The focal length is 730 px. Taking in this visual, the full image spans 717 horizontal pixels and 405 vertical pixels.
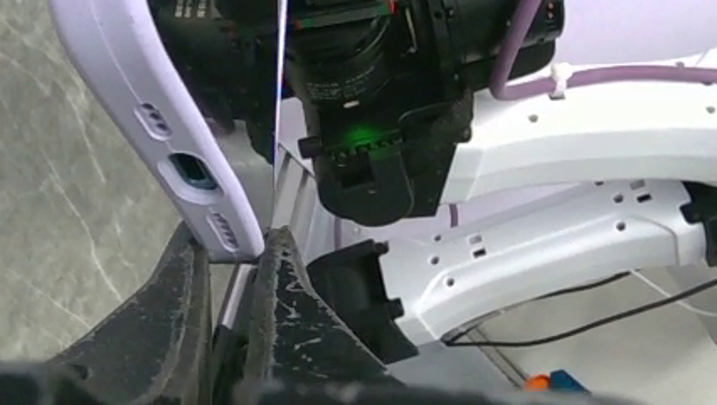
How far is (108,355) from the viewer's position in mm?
79

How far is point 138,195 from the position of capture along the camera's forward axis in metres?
0.576

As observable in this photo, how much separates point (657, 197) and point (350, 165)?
220 mm

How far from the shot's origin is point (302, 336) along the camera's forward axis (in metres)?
0.089

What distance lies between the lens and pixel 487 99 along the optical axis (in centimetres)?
36.6

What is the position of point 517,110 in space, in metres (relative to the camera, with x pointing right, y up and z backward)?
(0.077, 0.046, -0.367)

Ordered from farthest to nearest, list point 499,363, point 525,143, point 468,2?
1. point 499,363
2. point 525,143
3. point 468,2

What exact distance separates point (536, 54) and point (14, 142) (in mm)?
368

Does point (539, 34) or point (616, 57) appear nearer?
point (539, 34)

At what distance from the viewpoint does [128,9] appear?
7.9cm

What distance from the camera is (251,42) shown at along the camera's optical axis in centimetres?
21.0

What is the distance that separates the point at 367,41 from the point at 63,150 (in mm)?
338

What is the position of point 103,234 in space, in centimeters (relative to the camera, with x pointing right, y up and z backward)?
(-18.9, -2.4, -52.3)

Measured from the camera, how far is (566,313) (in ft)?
2.863

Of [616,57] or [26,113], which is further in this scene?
[616,57]

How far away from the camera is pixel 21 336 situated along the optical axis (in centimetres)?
42.8

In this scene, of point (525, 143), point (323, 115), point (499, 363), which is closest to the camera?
point (323, 115)

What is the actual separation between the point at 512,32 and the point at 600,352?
3.101 ft

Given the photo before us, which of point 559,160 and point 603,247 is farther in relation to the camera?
point 603,247

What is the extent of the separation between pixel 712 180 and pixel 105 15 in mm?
399

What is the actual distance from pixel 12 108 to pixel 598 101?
39.8 cm

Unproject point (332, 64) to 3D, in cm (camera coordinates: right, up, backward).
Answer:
(-1.1, 5.5, -28.9)

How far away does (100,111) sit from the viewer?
0.587 m
